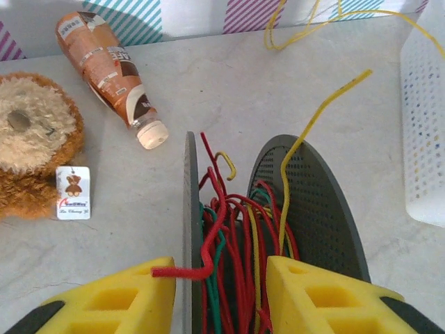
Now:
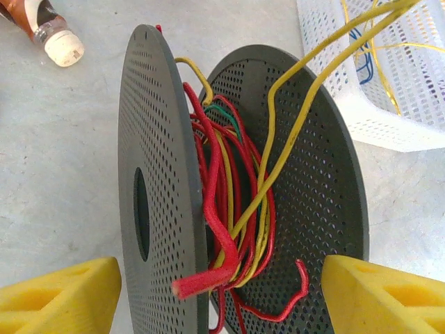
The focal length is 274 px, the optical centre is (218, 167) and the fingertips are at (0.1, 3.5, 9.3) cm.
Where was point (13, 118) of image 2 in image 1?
[106, 197]
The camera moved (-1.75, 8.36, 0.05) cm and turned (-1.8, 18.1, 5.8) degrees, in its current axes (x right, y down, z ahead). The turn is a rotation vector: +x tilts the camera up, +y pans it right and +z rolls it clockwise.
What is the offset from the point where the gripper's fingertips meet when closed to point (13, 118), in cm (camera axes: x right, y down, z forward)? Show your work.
Match in image 1: (106, 197)
Lens distortion: small
Without the rotation = (106, 197) rotated by (1.8, -18.1, -5.8) degrees = (-9, 212)
Shift in y = 212 − 118 = 94 px
Pixels from centre = 212 − 167 = 45 px
Depth = (focal length × move down − pixels from centre × move ahead) ÷ shift = (274 × 8.36 − 45 × 0.05) ÷ 94 = (2290.64 − 2.25) ÷ 94 = 2288.39 ÷ 94 = 24.3 cm
Right of the camera ≈ -18.4 cm
Down from the camera ≈ -4.4 cm
Offset = (right, down, depth) − fingertips = (-18.4, -4.4, 24.3) − (0.1, 3.5, 9.3) = (-18.5, -7.9, 15.0) cm
If I closed now, would that point be between the fingertips? no
